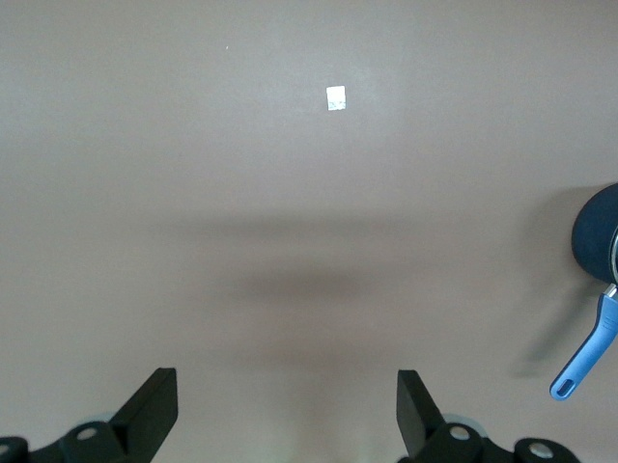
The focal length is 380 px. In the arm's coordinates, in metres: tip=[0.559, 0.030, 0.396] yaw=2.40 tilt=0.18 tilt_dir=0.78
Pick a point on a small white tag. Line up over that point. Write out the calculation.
Small white tag: pixel (336, 97)
Going straight down, the gripper lands at: (306, 206)
Error right in the picture ≈ 0.046 m
Error up in the picture ≈ 0.150 m
Picture right, in the arm's axes = (cos(yaw), sin(yaw)) = (cos(2.40), sin(2.40)) = (-0.737, 0.675)
Picture up, in the arm's axes = (-sin(yaw), cos(yaw)) = (-0.675, -0.737)
Move = error right × picture right + error up × picture up = 0.046 × (-0.737, 0.675) + 0.150 × (-0.675, -0.737) = (-0.135, -0.079) m
New position = tip + move = (0.559, 0.030) + (-0.135, -0.079) = (0.424, -0.049) m
Distance to move = √((-0.135)² + (-0.079)²) = 0.156 m
Already lined up (within 0.02 m)? 0.156 ≥ 0.02, so no
